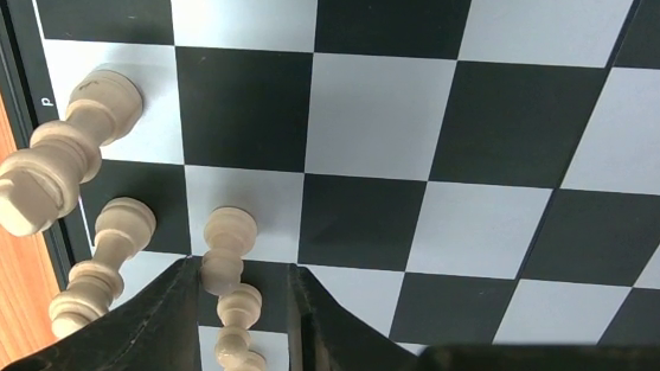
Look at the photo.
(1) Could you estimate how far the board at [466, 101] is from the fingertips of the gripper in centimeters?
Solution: 8 cm
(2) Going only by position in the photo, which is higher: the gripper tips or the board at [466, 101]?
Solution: the board at [466, 101]
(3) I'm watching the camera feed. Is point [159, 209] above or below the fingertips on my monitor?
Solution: above
